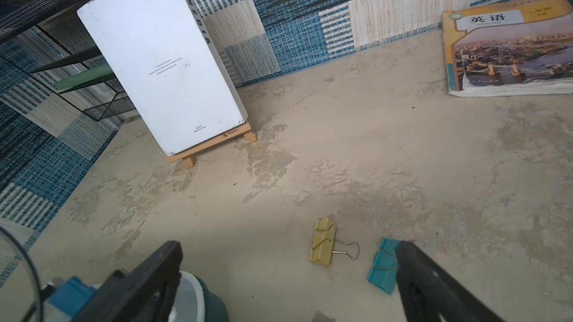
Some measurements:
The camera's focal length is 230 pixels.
- how far left or right do the fingers have to go to be in line with the yellow binder clip
- 0.045 metres right
- How far should the end effector advance along its axis to be level with the yellow binder clip?
- approx. 0.140 metres
